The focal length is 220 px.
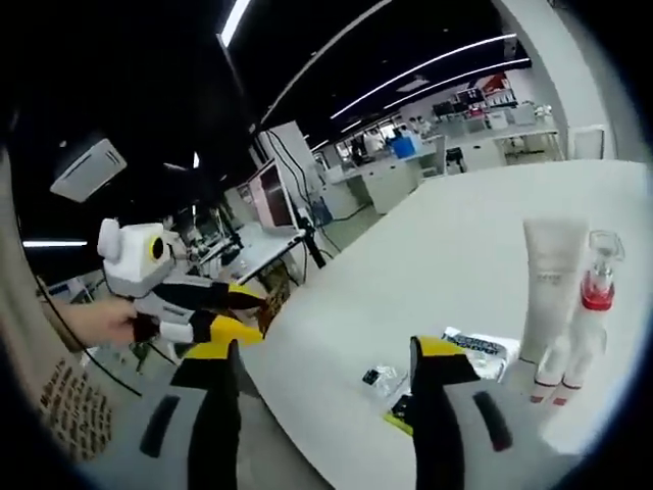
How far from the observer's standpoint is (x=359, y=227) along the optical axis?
3194 mm

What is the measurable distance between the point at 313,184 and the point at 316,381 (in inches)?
162.36

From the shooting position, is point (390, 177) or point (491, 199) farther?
point (390, 177)

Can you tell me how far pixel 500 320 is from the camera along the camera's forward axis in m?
0.22

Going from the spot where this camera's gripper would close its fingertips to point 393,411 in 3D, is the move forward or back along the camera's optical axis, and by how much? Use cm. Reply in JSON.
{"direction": "forward", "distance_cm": 6.6}

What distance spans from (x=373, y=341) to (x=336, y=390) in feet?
0.34

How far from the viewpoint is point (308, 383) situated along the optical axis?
0.30 meters

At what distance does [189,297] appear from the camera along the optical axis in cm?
21.2

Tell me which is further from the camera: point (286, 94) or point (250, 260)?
point (286, 94)

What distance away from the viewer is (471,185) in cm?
70.7

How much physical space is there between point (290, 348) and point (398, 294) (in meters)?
0.25

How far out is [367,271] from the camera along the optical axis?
0.54 meters

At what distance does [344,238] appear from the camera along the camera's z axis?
308.3 cm

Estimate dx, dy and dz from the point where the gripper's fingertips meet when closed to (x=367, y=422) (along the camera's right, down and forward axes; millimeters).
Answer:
(44, 165, 67)

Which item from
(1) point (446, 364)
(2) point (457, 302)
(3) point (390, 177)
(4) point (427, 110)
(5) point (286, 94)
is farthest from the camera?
(4) point (427, 110)

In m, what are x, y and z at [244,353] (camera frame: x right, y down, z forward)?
(-0.190, 0.261, 0.443)

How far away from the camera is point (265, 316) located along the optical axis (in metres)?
0.20

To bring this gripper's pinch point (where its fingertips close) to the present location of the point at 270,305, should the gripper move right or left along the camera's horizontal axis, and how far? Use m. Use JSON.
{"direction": "left", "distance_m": 0.063}

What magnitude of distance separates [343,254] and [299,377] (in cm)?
45.7

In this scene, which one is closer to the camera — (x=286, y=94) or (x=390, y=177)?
(x=390, y=177)

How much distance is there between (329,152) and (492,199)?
5144mm

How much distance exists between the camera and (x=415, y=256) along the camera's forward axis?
49.3 centimetres

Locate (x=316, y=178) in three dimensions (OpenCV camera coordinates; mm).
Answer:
(-134, -1303, 4065)

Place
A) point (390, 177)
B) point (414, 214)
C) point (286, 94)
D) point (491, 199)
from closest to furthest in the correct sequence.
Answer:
point (491, 199), point (414, 214), point (390, 177), point (286, 94)

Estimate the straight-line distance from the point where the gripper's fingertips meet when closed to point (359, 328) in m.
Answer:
0.27

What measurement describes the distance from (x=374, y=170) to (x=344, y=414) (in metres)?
3.02

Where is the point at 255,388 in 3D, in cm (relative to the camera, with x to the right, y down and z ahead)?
(-12.9, 27.3, 32.7)
